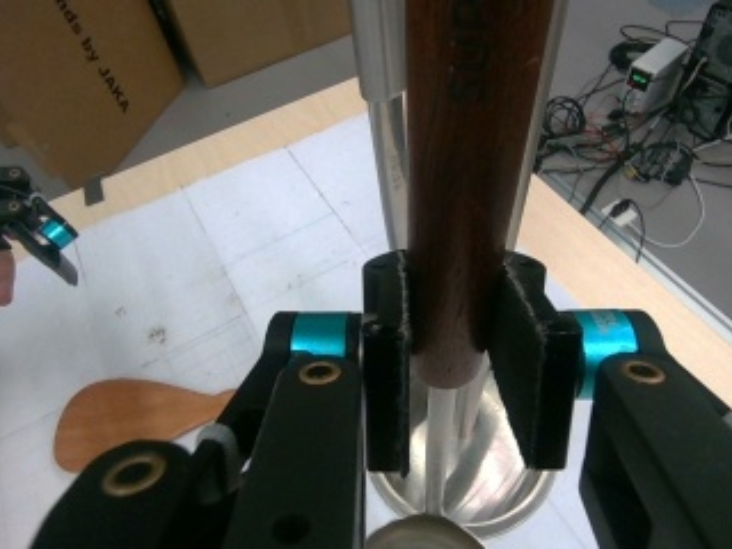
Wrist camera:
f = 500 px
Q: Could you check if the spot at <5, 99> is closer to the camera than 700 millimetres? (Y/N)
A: N
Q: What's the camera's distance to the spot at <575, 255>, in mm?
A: In this image, the depth of the spot at <575, 255> is roughly 473 millimetres.
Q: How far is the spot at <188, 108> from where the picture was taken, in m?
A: The distance between the lens and the spot at <188, 108> is 1.756 metres.
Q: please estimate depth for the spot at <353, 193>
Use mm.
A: Measured from the camera, the spot at <353, 193> is 540 millimetres away.
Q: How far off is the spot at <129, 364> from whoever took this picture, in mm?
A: From the viewpoint of this photo, the spot at <129, 364> is 449 millimetres away.
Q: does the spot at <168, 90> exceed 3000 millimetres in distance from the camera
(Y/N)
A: N
